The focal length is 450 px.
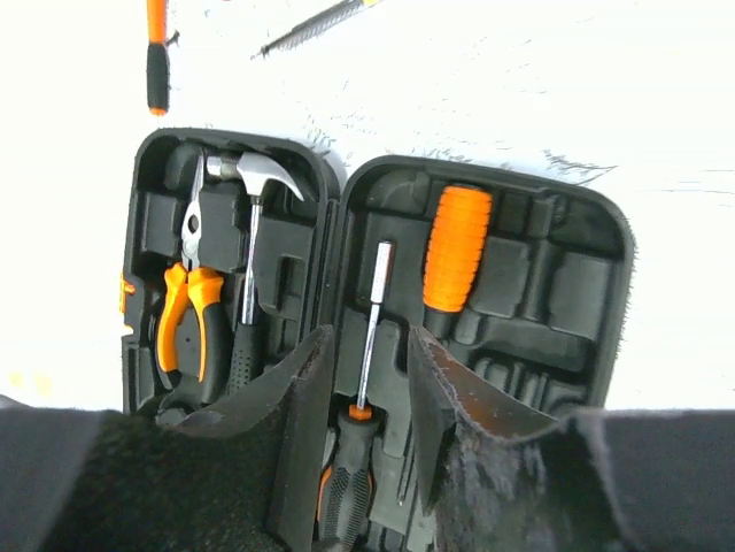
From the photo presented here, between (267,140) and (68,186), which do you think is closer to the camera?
(267,140)

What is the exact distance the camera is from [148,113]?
31.9 cm

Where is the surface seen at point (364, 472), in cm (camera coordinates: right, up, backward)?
(-0.4, -11.2, -26.4)

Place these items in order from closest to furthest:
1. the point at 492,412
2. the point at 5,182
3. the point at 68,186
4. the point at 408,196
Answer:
1. the point at 492,412
2. the point at 408,196
3. the point at 68,186
4. the point at 5,182

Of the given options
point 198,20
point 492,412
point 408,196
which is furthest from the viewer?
point 198,20

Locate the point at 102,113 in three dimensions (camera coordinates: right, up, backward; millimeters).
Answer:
(-203, 126, -335)

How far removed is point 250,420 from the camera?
0.242 feet

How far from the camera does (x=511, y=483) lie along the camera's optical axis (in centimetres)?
5.0

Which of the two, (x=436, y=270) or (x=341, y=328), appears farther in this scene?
(x=341, y=328)

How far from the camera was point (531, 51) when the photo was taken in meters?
0.224

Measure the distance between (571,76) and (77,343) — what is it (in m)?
0.419

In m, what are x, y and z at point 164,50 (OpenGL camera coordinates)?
(-0.141, 0.158, -0.303)

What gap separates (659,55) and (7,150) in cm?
47.9

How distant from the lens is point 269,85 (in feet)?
0.921

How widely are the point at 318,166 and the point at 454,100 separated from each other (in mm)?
81

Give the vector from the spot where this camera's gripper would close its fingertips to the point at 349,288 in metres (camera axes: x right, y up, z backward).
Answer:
(-0.011, 0.015, -0.100)

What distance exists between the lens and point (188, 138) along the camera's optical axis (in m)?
0.272

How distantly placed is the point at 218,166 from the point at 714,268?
270 mm

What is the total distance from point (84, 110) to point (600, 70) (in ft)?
1.167

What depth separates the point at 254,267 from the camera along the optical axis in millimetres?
276

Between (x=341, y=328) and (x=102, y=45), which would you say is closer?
(x=341, y=328)

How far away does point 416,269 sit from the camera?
245mm

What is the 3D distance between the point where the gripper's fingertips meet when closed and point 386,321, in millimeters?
100

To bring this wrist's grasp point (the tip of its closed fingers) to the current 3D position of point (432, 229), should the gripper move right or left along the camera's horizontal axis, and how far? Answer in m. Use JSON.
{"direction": "right", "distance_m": 0.032}

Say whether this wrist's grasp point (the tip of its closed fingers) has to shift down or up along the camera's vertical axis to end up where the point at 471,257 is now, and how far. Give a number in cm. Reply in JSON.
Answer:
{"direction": "up", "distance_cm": 3.0}

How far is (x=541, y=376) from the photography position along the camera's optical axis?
0.732ft

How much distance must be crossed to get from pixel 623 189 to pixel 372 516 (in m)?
0.222
